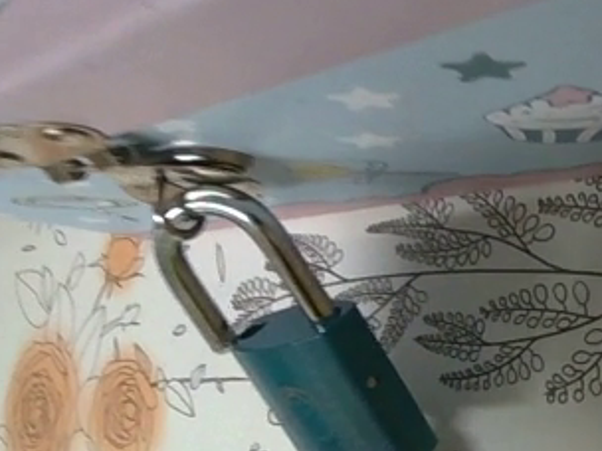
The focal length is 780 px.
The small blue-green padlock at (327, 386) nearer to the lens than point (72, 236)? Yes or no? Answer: Yes
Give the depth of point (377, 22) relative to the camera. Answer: Estimated at 55 millimeters.
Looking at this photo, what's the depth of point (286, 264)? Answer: Maybe 101 millimeters.
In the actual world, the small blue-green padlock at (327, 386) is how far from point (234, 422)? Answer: Roughly 57 millimeters.
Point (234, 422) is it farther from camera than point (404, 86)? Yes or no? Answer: Yes
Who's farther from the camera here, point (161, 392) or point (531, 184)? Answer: That would be point (161, 392).
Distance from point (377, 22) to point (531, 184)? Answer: My estimate is 66 millimeters.
